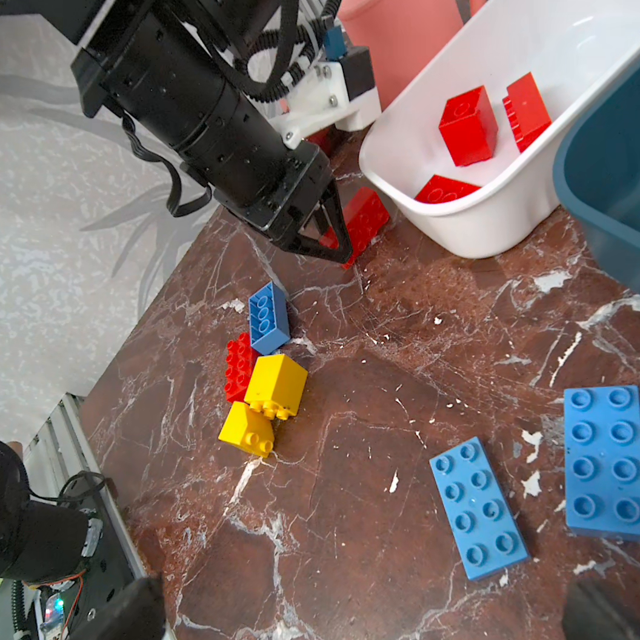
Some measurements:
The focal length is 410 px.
<question>If two balls were rolled at equal speed straight from the camera, one to the blue brick seen at [488, 539] and one to the yellow brick seen at [274, 393], which object would be hit first, the yellow brick seen at [274, 393] or the blue brick seen at [488, 539]?</question>
<answer>the blue brick</answer>
<question>Which way would a fan aimed from the blue brick seen at [488, 539] at the yellow brick seen at [274, 393] push the air, left or right as seen by the camera?</question>
<answer>left</answer>
<question>Trimming the picture from its right side, which would disappear sooner: the yellow brick seen at [274, 393] or the blue brick seen at [488, 539]?</question>
<answer>the blue brick</answer>
<question>Suppose the blue brick seen at [488, 539] and the yellow brick seen at [274, 393] traded spots. Would the blue brick seen at [488, 539] then be nearer the camera than the yellow brick seen at [274, 393]?</question>
<answer>no</answer>
